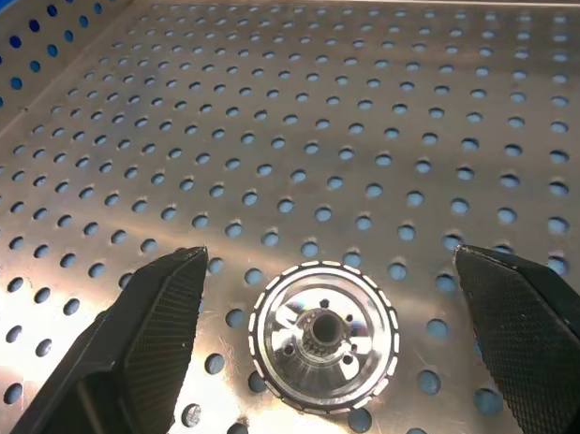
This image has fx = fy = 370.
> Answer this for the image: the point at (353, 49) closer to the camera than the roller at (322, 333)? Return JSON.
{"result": false}
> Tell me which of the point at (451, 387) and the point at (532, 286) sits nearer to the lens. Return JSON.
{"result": "point at (532, 286)"}
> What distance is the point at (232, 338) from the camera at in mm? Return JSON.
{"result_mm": 123}
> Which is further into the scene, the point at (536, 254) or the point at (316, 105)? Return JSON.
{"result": "point at (316, 105)"}
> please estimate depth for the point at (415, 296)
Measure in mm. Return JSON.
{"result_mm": 122}
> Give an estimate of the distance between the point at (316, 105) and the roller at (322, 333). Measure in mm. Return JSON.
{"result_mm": 115}
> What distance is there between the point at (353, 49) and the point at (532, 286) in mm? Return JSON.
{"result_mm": 166}
